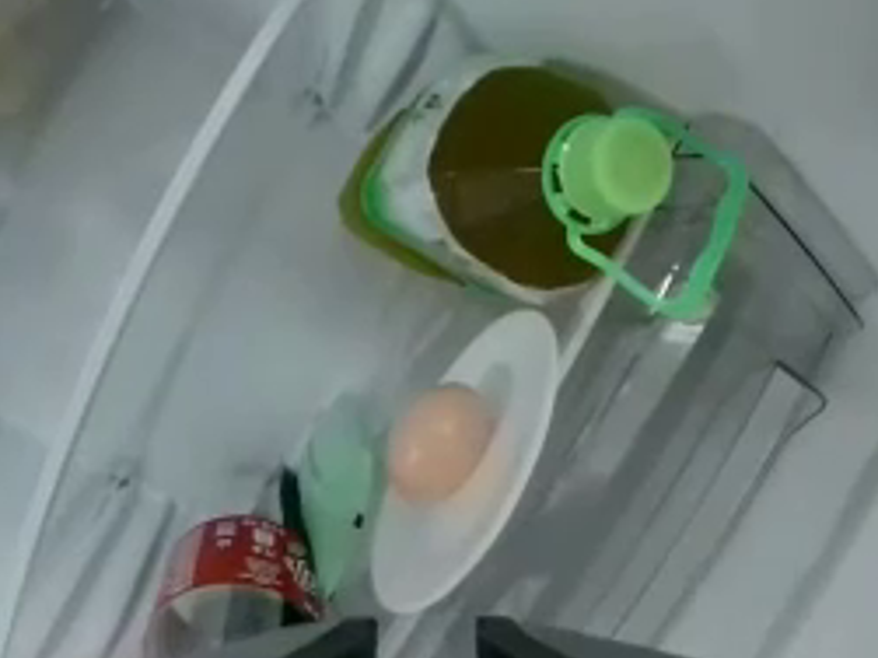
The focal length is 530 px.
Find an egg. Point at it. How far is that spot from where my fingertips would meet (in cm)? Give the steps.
Where the fingertips would meet: pixel (386, 625), depth ≈ 10.7 cm
Egg: pixel (442, 435), depth ≈ 23.0 cm
Forward = object depth - fingertip depth = 23.0 - 10.7 = 12.3 cm
Right of the fingertips ≈ 1.7 cm
Down from the fingertips ≈ -2.7 cm
Straight-line distance = √(forward² + right² + down²) = √(12.3² + 1.7² + (-2.7)²) = 12.7 cm
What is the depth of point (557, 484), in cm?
21.3
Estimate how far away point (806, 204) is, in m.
0.205
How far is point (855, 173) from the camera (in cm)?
17.4
